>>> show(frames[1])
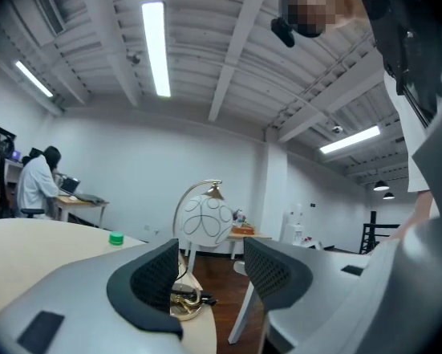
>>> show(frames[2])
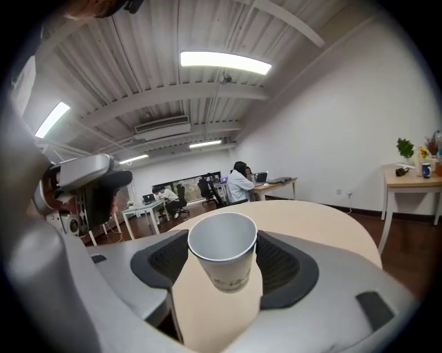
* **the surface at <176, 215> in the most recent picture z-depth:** 3.4 m
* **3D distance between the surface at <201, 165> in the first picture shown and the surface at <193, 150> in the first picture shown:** 0.3 m
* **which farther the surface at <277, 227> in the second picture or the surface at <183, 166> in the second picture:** the surface at <183, 166> in the second picture
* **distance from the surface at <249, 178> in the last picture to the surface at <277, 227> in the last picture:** 1.9 m
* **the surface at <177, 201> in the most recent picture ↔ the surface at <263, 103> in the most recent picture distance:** 3.9 m
